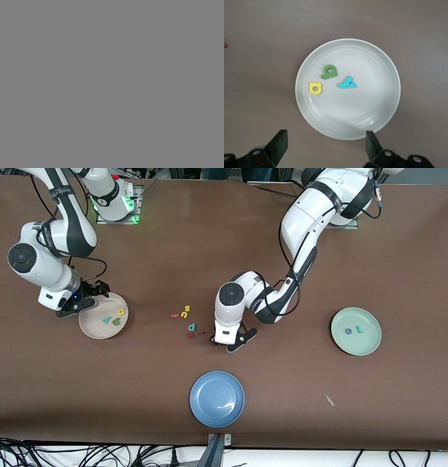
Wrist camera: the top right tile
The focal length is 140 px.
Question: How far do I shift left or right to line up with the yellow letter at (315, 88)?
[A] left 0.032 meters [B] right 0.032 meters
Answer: [A] left 0.032 meters

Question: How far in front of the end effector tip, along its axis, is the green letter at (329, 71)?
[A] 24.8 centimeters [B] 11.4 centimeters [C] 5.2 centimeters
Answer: [B] 11.4 centimeters

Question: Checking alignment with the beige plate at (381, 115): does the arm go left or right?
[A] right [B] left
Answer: [A] right

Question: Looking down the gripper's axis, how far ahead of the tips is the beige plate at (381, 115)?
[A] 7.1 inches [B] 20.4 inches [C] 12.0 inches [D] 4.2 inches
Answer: [D] 4.2 inches

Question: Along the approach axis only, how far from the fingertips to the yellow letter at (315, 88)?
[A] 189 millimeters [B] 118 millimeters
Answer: [B] 118 millimeters

